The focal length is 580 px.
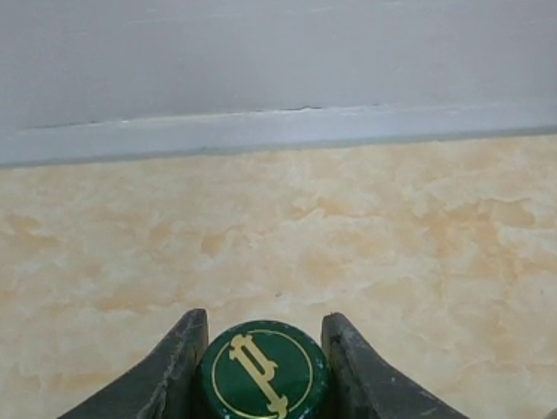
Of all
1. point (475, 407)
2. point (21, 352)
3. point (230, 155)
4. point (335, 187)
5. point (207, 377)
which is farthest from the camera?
point (230, 155)

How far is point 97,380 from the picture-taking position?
1.021 ft

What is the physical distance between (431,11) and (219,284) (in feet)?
0.805

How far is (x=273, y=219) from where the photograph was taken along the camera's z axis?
395 mm

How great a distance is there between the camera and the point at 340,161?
435 millimetres

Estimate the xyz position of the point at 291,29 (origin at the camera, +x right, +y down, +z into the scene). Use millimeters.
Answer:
(9, -128, 426)

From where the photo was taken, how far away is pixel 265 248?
0.377 metres

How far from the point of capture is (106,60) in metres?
0.431

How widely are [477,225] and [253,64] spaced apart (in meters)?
0.199

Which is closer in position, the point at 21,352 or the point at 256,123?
the point at 21,352

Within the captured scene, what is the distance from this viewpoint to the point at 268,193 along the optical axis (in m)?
0.415

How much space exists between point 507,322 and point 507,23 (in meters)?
0.227

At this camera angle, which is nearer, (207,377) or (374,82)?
(207,377)

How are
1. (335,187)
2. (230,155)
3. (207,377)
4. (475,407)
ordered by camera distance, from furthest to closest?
(230,155)
(335,187)
(475,407)
(207,377)

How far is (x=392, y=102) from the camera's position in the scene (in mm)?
473

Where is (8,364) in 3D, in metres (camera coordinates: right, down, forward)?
(-0.153, 0.088, 0.319)

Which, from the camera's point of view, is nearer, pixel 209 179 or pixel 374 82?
pixel 209 179

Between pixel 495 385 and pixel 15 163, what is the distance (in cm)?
38.0

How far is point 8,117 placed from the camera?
1.492 ft

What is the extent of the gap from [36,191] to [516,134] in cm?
37.1

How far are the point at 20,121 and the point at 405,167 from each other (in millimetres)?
301

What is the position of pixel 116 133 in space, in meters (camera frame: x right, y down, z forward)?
(-0.129, -0.060, 0.465)

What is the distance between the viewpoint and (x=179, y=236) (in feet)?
1.268
